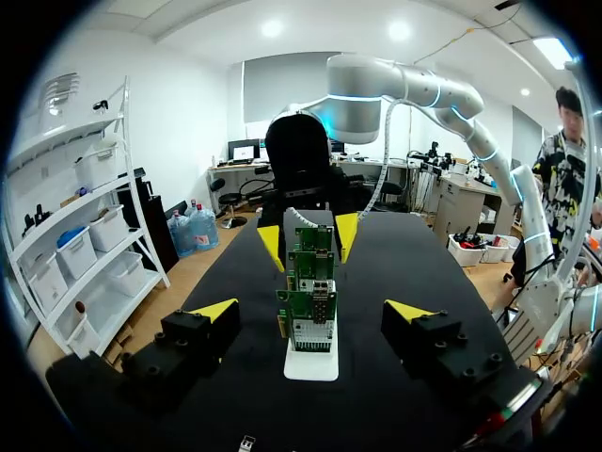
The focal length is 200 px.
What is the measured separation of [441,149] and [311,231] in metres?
3.347

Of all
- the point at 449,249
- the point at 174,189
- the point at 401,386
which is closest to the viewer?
the point at 401,386

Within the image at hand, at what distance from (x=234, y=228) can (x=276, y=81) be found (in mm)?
2366

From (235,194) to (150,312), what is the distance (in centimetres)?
179.0

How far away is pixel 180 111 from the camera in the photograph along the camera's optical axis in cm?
171.7

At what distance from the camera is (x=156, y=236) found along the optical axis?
4.615 ft

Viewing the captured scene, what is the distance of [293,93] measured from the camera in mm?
2525

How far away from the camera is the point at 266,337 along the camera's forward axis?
11.74 inches

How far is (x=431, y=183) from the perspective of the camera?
86.93 inches

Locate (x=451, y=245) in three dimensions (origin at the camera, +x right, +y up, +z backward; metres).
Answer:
(1.394, -0.148, -1.584)

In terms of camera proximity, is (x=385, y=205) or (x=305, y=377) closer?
(x=305, y=377)

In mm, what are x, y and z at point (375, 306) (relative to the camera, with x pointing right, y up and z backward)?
(129, -150, -355)

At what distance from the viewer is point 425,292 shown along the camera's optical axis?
37.2 cm

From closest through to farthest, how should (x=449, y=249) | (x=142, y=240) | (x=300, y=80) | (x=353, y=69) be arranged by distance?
1. (x=353, y=69)
2. (x=142, y=240)
3. (x=449, y=249)
4. (x=300, y=80)

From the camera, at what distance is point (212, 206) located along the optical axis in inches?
107.28

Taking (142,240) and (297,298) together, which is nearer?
(297,298)

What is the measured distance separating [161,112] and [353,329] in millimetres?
2538

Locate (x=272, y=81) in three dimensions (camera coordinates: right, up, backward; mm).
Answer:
(-604, 2364, -2458)

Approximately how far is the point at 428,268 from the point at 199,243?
2053 millimetres

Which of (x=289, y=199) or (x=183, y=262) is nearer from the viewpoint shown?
(x=289, y=199)

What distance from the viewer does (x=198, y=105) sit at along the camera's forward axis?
6.566ft

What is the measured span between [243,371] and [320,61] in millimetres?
3431

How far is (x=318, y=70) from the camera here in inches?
90.02
